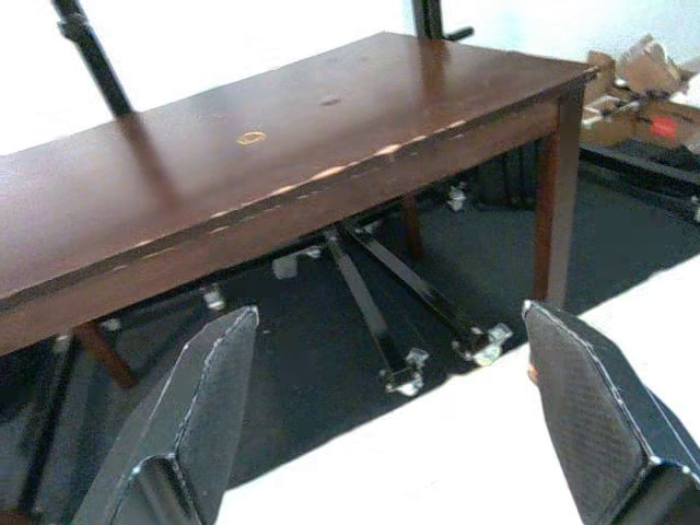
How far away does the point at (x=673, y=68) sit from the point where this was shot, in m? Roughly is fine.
roughly 1.46 m
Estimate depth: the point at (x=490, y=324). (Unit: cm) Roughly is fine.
roughly 104 cm
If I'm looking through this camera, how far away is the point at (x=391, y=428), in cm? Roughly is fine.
roughly 89 cm
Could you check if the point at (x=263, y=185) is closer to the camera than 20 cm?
no
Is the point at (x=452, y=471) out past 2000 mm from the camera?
no
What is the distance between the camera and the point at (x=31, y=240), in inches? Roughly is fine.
roughly 20 in
